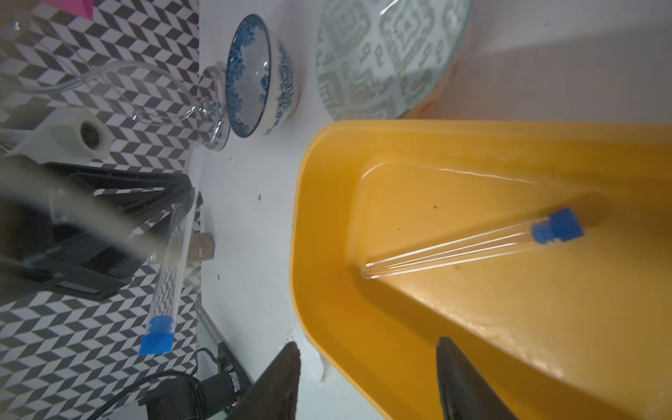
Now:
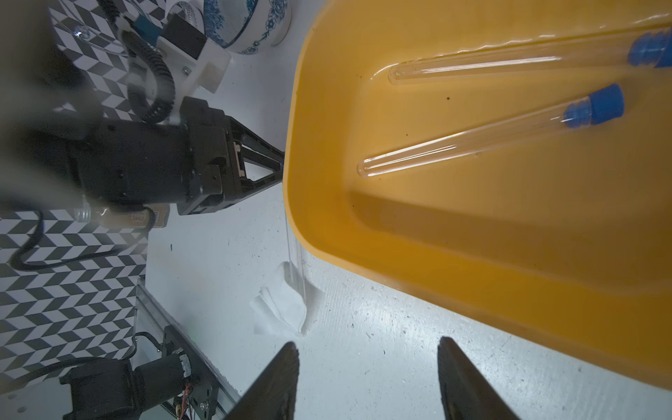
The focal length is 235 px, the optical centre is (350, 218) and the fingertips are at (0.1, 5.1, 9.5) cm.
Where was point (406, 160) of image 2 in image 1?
[400, 267]
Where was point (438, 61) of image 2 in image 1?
[425, 171]
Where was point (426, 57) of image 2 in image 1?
[417, 166]
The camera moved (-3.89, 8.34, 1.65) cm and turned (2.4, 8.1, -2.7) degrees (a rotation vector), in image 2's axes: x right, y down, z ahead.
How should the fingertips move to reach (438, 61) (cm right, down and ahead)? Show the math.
In image 1: (425, 171)
Lens distortion: small
With the camera's turn undone = (425, 171) rotated by (-2.4, -8.1, 2.7) degrees = (391, 185)
Shift in y = 185 − 61 = 124 px
Pixels from centre = 185 − 218 = -33 px
Depth = (focal length × move down − pixels from centre × move ahead) ÷ shift = (235 × 8.34 − (-33) × 1.65) ÷ 124 = (1959.9 − (-54.45)) ÷ 124 = 2014.35 ÷ 124 = 16.2 cm
Right of the camera ≈ 6.0 cm
Down from the camera ≈ -10.1 cm
From the fingertips = (right, down, depth) − fingertips = (6.0, -10.1, 16.2) − (0.1, 5.1, 9.5) = (5.9, -15.2, 6.7) cm
If I closed now, would that point be between the fingertips? no
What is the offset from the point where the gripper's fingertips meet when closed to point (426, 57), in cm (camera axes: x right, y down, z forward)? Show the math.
In image 1: (417, 166)
Lens distortion: small
With the camera's turn undone = (417, 166) rotated by (-2.4, -8.1, 2.7) degrees = (384, 180)
Shift in y = 180 − 57 = 123 px
Pixels from centre = 180 − 218 = -38 px
Depth = (focal length × move down − pixels from centre × move ahead) ÷ shift = (235 × 8.34 − (-38) × 1.65) ÷ 123 = (1959.9 − (-62.7)) ÷ 123 = 2022.6 ÷ 123 = 16.4 cm
Right of the camera ≈ 5.3 cm
Down from the camera ≈ -10.5 cm
From the fingertips = (right, down, depth) − fingertips = (5.3, -10.5, 16.4) − (0.1, 5.1, 9.5) = (5.2, -15.6, 6.9) cm
If I closed now, would that point be between the fingertips? no
